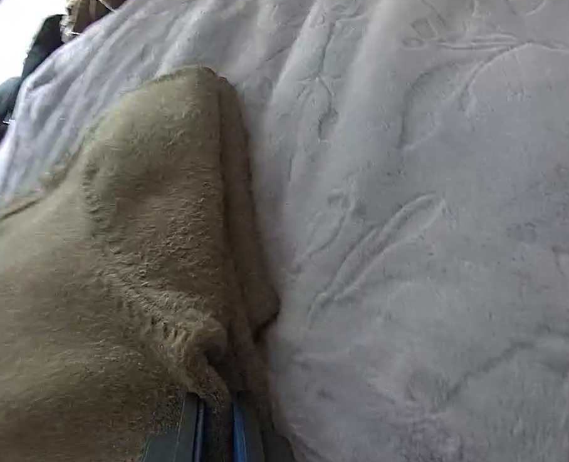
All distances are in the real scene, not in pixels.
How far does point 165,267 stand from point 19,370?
101 mm

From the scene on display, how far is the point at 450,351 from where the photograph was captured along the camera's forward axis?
0.082 meters

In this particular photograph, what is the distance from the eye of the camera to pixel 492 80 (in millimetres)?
104

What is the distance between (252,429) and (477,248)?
0.074m

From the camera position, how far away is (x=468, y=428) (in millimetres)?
70

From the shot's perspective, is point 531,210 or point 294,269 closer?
point 531,210

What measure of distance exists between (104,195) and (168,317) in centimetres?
8.0

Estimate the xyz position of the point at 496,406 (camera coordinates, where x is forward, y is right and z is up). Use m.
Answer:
(0.068, 0.048, -0.034)

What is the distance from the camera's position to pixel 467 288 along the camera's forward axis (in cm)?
8.7

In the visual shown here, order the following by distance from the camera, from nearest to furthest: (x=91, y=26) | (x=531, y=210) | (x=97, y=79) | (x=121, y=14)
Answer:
(x=531, y=210)
(x=97, y=79)
(x=121, y=14)
(x=91, y=26)

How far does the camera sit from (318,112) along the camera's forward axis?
155 mm

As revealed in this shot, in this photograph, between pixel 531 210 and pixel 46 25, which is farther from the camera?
pixel 46 25

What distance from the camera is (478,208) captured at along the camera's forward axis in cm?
9.4

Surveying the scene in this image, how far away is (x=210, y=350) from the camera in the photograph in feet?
0.351

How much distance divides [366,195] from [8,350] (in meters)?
0.186

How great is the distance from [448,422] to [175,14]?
33.9cm

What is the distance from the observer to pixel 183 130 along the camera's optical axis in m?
0.163

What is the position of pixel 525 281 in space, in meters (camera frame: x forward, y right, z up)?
(0.077, 0.057, -0.008)

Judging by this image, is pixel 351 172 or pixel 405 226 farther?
pixel 351 172

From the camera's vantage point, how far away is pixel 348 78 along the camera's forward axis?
5.93 inches

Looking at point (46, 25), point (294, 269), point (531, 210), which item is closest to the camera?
point (531, 210)

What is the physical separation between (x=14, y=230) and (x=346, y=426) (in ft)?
0.847

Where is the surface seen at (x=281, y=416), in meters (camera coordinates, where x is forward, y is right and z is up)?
(0.104, 0.000, -0.054)
